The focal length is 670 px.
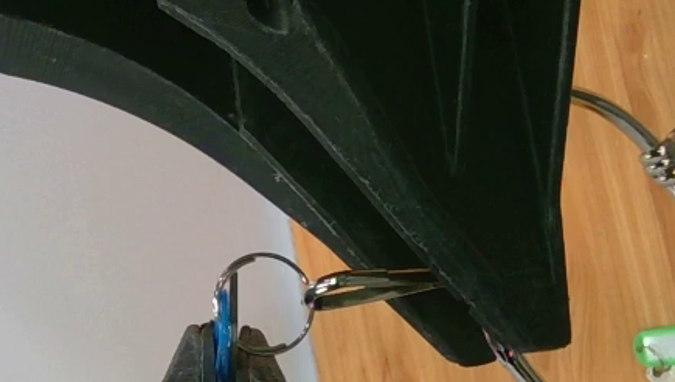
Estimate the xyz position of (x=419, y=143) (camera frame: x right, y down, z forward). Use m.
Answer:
(0.014, -0.008, 0.121)

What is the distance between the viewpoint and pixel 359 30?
0.120m

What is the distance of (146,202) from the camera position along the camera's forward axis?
72.9 cm

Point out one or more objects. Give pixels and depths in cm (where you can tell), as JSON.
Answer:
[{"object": "blue key tag", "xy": [222, 325], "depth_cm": 12.2}, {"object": "small metal ring", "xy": [266, 305]}]

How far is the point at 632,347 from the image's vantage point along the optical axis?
432 mm

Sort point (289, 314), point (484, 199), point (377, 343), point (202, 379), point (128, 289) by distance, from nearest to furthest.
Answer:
point (202, 379), point (484, 199), point (377, 343), point (128, 289), point (289, 314)

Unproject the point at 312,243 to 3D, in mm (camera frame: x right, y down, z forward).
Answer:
(-30, 58, 746)

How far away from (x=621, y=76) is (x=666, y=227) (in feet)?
0.303

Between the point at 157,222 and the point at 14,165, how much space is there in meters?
0.163

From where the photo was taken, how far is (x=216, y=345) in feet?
0.404

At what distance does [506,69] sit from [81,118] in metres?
0.660

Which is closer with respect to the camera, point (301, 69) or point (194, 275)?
point (301, 69)

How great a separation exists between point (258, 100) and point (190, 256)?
0.633 meters

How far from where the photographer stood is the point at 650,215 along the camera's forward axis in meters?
0.421

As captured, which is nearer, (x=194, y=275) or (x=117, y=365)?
(x=117, y=365)

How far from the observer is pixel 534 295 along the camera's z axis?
0.411 ft

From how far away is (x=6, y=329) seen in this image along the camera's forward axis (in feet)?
2.038

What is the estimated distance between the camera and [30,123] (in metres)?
0.686
